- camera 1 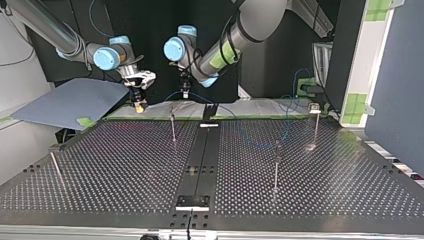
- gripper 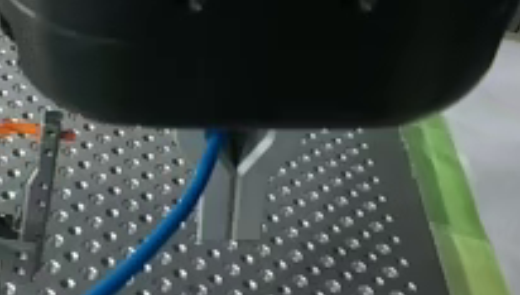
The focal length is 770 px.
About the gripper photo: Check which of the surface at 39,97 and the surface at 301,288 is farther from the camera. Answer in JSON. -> {"result": "surface at 39,97"}
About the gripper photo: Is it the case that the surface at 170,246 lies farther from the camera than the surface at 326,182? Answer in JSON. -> {"result": false}
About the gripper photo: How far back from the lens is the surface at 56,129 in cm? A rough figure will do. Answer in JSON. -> {"result_cm": 22}
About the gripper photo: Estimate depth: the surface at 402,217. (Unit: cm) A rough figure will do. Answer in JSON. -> {"result_cm": 52}
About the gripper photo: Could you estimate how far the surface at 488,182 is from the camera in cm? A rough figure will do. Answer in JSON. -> {"result_cm": 59}
